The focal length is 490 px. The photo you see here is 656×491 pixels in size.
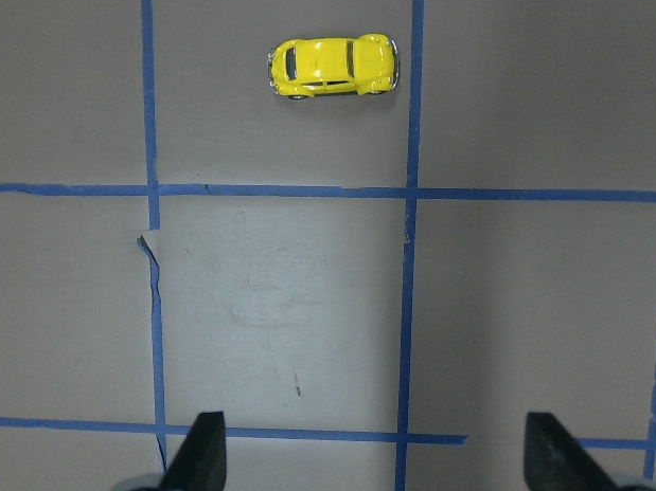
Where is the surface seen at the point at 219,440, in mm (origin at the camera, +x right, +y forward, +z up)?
(-31, 139, -55)

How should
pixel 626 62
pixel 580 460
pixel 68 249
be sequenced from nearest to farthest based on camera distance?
pixel 580 460 → pixel 626 62 → pixel 68 249

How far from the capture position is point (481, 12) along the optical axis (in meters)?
0.427

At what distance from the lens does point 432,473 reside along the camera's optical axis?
48.4 cm

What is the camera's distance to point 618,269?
0.449 m

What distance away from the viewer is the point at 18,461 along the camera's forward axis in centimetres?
50.7

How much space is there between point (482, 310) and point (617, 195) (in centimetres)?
16.0

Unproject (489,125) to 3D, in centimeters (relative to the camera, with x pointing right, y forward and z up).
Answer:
(14.5, 43.9, 10.8)

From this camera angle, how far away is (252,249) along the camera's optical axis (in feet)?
1.524

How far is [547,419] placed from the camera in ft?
0.448

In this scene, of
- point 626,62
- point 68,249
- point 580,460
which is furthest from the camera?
point 68,249

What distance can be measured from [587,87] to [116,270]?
1.530 feet

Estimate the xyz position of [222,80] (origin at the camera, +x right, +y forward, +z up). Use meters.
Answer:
(-0.096, 0.447, 0.150)

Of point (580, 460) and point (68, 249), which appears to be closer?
point (580, 460)

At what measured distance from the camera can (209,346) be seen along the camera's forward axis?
0.480 metres

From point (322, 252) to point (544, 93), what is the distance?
0.803 ft

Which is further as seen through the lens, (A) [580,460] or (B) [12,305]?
(B) [12,305]

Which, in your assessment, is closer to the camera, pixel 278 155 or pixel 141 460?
pixel 278 155

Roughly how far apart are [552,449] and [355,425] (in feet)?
1.242

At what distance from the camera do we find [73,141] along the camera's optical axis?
0.460m

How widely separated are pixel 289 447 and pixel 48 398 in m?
0.248

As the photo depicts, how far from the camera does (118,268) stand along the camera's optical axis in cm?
47.4

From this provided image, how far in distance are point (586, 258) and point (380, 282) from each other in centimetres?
19.1
